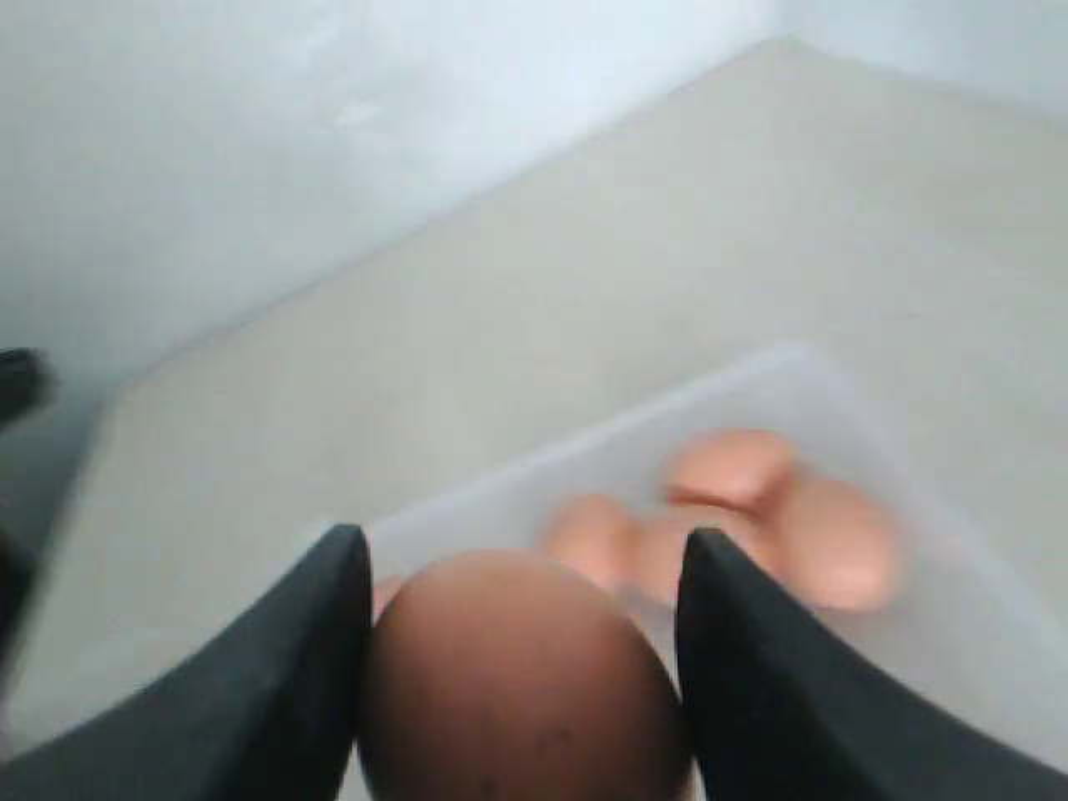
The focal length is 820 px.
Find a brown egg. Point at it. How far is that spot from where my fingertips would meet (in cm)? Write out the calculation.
Where the fingertips would meet: at (527, 583), depth ≈ 12.0 cm
Brown egg: at (513, 685), depth ≈ 9.3 cm
Forward = object depth - fingertip depth = 9.3 - 12.0 = -2.7 cm
Right of the fingertips ≈ -0.2 cm
Down from the fingertips ≈ 0.4 cm
Distance = √(forward² + right² + down²) = √((-2.7)² + (-0.2)² + 0.4²) = 2.7 cm
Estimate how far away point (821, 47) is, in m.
0.732
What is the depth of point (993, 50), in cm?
53.4
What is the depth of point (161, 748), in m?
0.066
